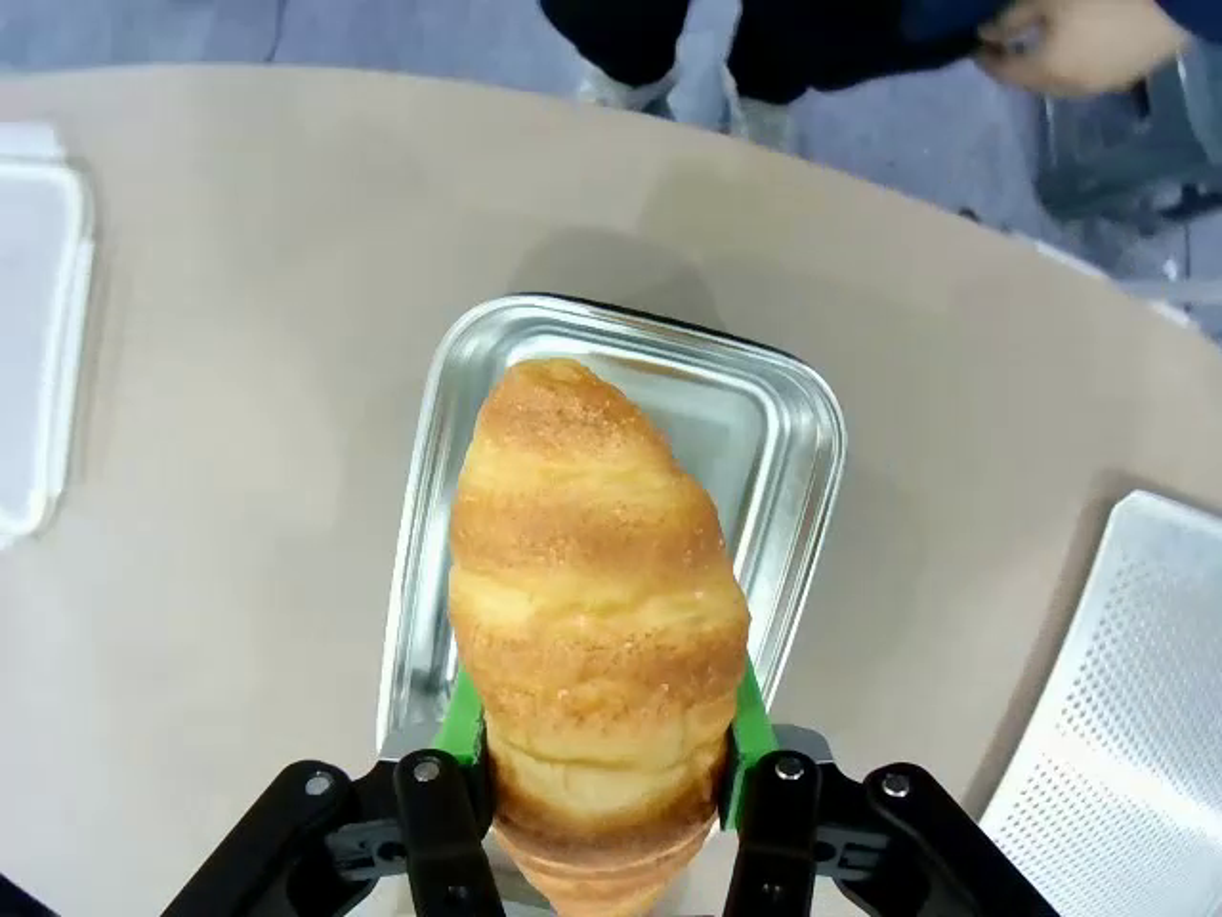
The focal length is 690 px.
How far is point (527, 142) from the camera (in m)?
0.235
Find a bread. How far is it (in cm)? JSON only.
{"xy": [600, 606], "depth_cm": 10.0}
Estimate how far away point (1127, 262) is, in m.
1.053
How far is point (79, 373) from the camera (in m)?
0.257
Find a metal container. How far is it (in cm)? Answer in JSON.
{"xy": [753, 421], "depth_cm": 24.8}
